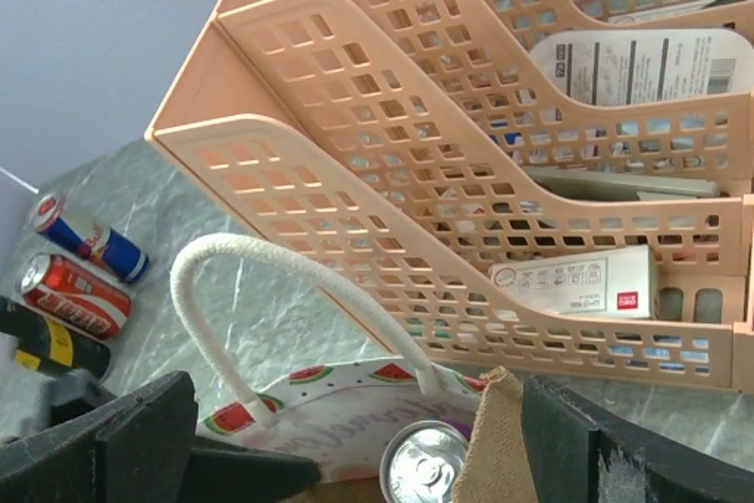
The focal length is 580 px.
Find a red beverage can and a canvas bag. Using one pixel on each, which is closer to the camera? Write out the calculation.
Red beverage can: pixel (53, 284), depth ≈ 60.6 cm
Canvas bag: pixel (275, 419), depth ≈ 35.5 cm
Depths: 35.5 < 60.6
Closer to the camera: canvas bag
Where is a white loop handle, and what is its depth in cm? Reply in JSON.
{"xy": [210, 244], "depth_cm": 24.5}
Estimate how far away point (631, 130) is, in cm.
40.8
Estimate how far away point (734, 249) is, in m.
0.361
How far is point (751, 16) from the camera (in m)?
0.386
